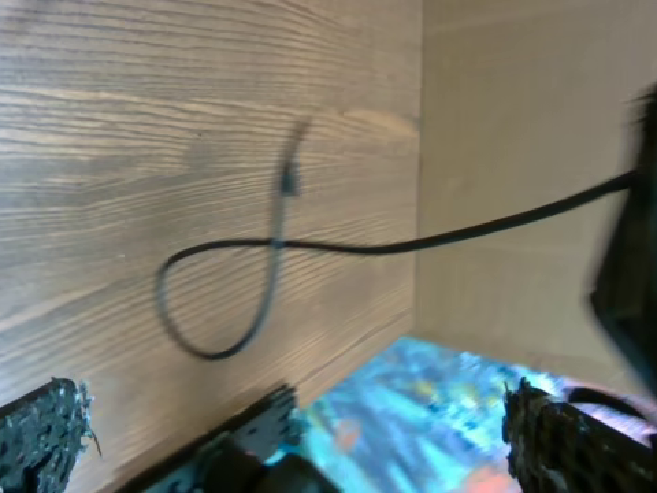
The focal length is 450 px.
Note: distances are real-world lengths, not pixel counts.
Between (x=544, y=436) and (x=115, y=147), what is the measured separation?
38.6cm

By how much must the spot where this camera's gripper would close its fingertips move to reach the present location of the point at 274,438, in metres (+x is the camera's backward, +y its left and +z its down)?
(-0.470, 0.063, 0.212)

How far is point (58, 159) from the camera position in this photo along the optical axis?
338mm

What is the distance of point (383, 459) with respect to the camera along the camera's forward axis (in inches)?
42.23

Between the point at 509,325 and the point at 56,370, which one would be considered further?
the point at 509,325

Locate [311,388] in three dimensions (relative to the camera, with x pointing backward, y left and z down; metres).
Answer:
(-0.664, 0.026, 0.212)

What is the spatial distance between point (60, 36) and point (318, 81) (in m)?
0.329

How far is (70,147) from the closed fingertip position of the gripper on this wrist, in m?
0.339

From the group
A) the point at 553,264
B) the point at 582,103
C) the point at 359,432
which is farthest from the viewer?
the point at 359,432

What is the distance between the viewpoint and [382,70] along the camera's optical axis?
28.29 inches

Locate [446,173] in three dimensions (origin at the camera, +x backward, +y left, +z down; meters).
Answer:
(-0.839, -0.218, -0.136)

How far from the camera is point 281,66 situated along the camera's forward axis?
53.0cm

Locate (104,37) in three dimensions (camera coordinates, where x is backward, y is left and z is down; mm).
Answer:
(-356, 186, -173)

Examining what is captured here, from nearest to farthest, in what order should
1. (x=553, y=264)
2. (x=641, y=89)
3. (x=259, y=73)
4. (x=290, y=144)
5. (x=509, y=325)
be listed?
(x=259, y=73), (x=290, y=144), (x=641, y=89), (x=553, y=264), (x=509, y=325)

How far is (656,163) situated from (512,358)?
30.77 inches

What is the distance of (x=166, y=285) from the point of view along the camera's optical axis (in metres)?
0.435

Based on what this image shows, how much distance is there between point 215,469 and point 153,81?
1.245 ft

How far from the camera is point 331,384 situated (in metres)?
0.710

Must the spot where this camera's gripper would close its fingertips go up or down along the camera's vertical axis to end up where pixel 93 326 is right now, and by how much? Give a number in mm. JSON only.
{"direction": "down", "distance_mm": 37}

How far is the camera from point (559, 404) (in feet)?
0.278

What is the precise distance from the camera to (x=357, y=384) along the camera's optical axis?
3.570ft

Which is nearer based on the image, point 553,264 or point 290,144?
point 290,144

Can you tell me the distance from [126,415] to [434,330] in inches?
25.48

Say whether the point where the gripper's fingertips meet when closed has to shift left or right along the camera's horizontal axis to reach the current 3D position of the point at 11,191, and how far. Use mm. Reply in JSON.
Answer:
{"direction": "left", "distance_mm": 228}

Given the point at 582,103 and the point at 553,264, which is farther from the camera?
the point at 553,264

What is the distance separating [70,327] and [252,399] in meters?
0.264

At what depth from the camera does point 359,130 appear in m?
0.684
